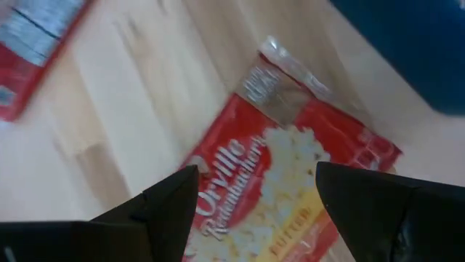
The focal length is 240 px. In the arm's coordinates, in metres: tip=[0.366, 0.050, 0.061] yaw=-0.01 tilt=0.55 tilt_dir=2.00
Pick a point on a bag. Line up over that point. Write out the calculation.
Bag: pixel (280, 171)
Where the gripper would land: (262, 173)
Offset right in the picture ≈ 0.010 m
Offset up in the picture ≈ 0.001 m
Picture right, in the arm's axes = (cos(yaw), sin(yaw)) = (cos(-0.01), sin(-0.01)) = (1.000, -0.010)
Picture up, in the arm's axes = (-sin(yaw), cos(yaw)) = (0.010, 1.000)
Move = offset right × picture right + offset up × picture up = 0.010 × (1.000, -0.010) + 0.001 × (0.010, 1.000) = (0.010, 0.001) m
Target = tip + move = (0.366, 0.050) + (0.010, 0.001) = (0.376, 0.051) m
Length of the move = √(0.010² + 0.001²) = 0.010 m
Lined up before the move (within 0.02 m)? 0.010 < 0.02, so yes
